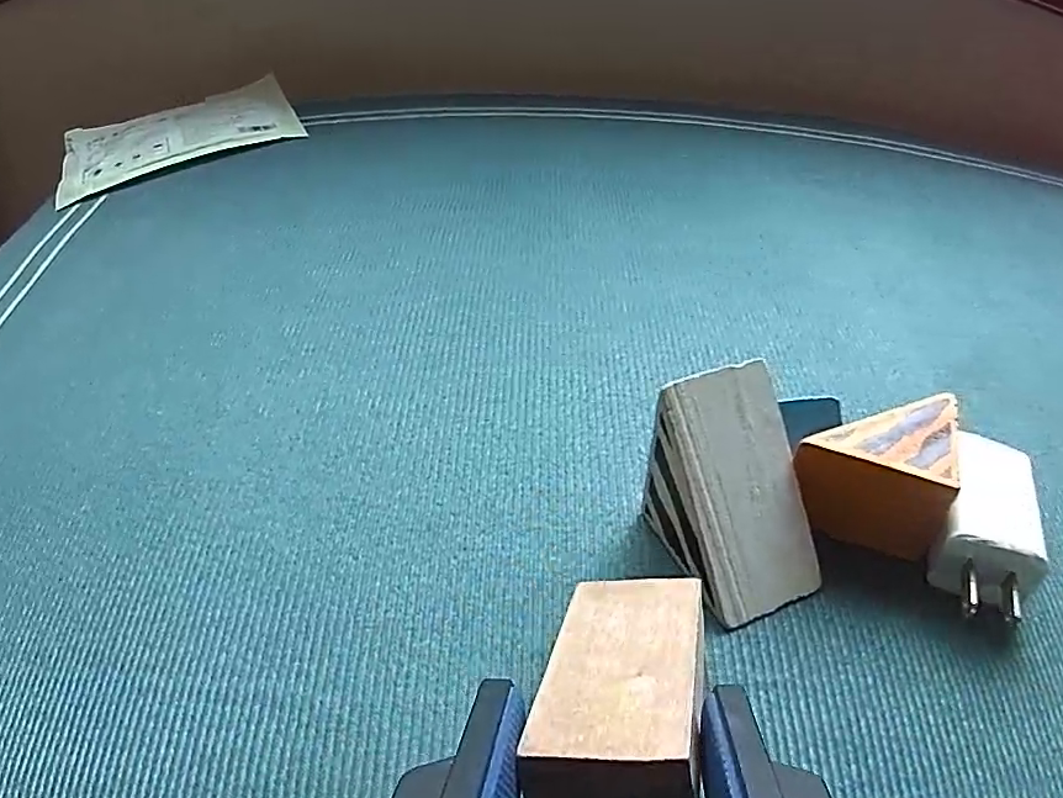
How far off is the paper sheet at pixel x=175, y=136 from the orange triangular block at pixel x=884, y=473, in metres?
0.406
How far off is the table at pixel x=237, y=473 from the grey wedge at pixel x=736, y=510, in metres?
0.134
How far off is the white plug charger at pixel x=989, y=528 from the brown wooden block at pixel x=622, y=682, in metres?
0.109
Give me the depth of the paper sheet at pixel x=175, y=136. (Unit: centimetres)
34.3
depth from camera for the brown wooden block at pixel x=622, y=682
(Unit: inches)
4.8
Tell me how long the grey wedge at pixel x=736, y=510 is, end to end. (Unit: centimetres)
5.9
